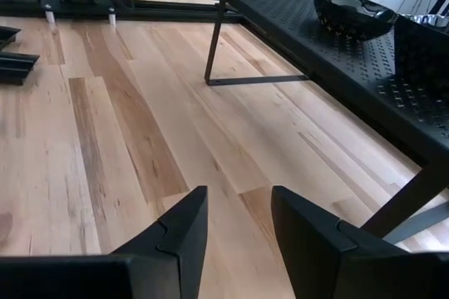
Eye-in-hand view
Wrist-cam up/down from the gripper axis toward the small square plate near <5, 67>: Up
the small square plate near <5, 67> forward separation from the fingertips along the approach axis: 26 cm
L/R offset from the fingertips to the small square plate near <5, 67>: Left: 29 cm
